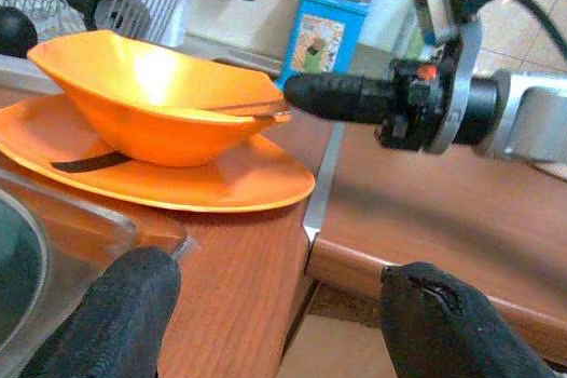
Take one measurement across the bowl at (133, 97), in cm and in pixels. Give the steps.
Actual size ≈ 13.0 cm
Opposite edges: (47, 74), (257, 131)
Size in the image = sqrt((257 - 47)^2 + (131 - 74)^2) = 218 px
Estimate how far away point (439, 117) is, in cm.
28.8
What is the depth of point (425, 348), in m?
0.08
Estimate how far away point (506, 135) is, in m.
0.29
